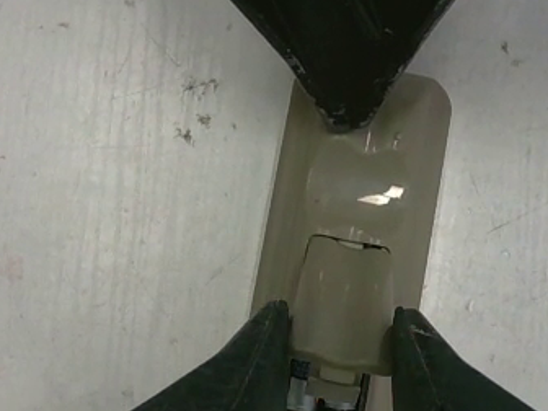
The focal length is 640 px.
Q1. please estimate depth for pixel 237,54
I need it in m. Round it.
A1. Around 0.21 m.

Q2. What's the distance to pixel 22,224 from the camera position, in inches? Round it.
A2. 8 in or so.

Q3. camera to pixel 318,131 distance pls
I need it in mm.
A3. Depth: 187 mm.

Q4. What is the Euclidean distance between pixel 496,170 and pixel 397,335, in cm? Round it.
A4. Somewhere around 10 cm.

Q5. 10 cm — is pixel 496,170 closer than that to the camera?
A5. No.

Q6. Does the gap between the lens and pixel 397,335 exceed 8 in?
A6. No.

